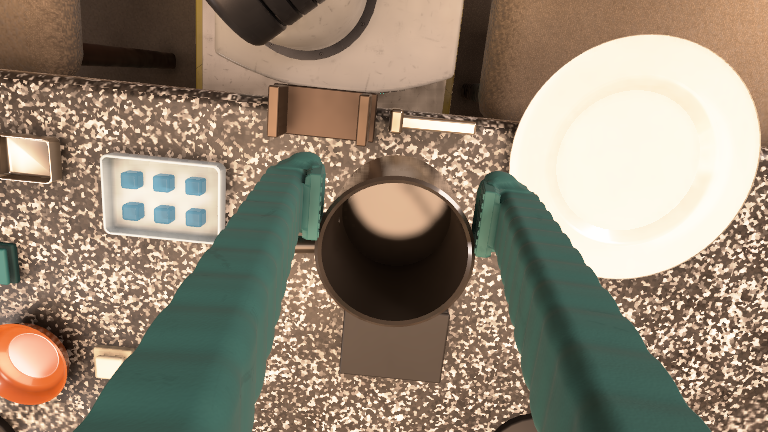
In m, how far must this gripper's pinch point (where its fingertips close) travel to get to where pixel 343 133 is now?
0.246

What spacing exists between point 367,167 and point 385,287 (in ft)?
0.270

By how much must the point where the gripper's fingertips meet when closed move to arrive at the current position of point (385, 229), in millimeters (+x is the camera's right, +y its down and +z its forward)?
(-8, 19, 64)

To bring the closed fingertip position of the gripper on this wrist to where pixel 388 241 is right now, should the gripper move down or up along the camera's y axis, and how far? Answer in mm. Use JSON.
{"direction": "down", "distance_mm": 28}

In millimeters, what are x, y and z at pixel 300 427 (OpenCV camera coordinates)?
(-108, 274, 640)

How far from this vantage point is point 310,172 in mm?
272

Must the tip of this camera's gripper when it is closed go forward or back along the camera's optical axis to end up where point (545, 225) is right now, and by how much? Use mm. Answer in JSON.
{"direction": "back", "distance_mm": 87}

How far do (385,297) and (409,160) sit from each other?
3.64 inches

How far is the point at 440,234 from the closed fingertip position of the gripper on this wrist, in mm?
75

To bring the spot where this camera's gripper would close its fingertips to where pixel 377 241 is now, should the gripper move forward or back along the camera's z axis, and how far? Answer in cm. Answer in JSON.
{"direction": "forward", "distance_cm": 6.7}

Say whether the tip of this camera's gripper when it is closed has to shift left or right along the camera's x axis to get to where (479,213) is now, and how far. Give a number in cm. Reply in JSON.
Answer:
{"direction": "right", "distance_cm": 4.4}

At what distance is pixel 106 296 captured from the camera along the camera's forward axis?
0.596 meters

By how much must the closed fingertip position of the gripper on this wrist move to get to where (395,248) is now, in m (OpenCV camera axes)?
(-0.001, 0.033, 0.068)

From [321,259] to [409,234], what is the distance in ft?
0.326

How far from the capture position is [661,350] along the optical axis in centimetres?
59.9

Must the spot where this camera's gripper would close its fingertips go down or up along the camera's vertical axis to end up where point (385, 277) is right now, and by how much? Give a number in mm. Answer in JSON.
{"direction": "down", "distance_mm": 52}

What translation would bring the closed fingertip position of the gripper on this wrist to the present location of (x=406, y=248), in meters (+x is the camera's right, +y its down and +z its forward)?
(0.007, 0.033, 0.068)

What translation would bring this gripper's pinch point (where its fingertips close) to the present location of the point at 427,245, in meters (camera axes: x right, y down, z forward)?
(0.023, 0.031, 0.067)

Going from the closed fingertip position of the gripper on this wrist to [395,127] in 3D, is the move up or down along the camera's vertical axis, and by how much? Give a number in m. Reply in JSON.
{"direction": "up", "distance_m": 0.083}

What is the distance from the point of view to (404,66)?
73.7 centimetres
